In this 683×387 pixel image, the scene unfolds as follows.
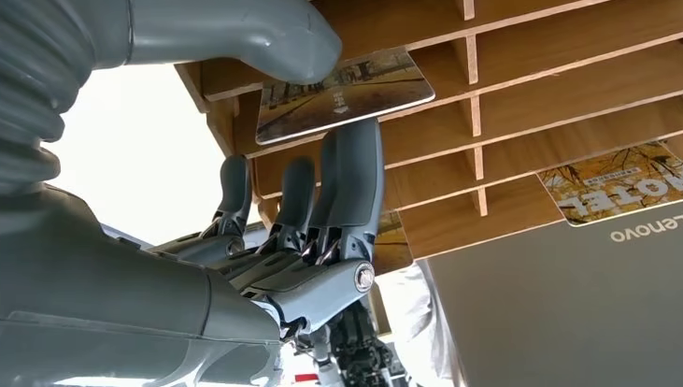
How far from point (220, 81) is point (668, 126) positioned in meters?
0.20

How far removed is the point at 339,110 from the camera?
0.394 ft

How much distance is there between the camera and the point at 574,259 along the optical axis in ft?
1.05

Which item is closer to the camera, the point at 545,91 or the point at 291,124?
the point at 291,124

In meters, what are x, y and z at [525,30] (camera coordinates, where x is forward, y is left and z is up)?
(0.162, -0.075, 0.066)

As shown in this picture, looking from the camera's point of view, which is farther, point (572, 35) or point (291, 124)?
point (572, 35)

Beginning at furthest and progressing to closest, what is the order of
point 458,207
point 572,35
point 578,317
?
1. point 578,317
2. point 458,207
3. point 572,35

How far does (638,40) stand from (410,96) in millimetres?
105

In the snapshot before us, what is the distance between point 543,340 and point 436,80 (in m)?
0.23

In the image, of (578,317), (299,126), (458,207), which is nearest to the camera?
(299,126)

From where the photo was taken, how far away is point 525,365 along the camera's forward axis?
0.28m

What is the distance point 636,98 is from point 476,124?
6.7 centimetres

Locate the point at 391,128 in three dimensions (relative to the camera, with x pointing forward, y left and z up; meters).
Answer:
(0.178, -0.022, 0.029)

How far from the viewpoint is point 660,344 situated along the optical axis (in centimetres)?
27.1

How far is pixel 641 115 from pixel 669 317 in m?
0.18

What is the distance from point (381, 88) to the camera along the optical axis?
0.12 meters

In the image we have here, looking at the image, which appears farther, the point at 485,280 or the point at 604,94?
the point at 485,280

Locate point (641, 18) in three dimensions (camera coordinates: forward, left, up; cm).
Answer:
(15.8, -11.8, 6.9)

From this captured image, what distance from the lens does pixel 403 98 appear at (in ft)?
0.39

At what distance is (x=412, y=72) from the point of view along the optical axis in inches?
5.07

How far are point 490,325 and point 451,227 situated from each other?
5.46 inches

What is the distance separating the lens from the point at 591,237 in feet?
1.07

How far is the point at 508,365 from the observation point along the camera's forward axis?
286mm
